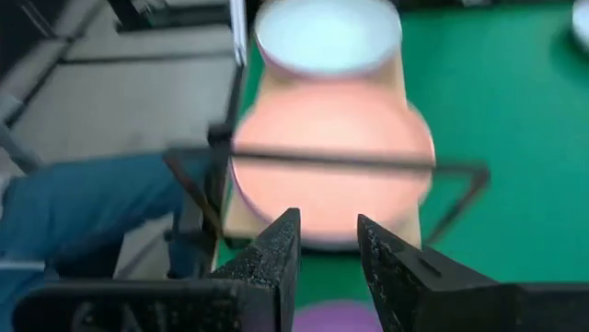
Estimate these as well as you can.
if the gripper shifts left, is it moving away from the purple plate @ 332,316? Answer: Yes.
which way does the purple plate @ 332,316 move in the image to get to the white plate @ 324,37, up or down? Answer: Up.
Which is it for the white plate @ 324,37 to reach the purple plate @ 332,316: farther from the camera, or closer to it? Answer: Closer.
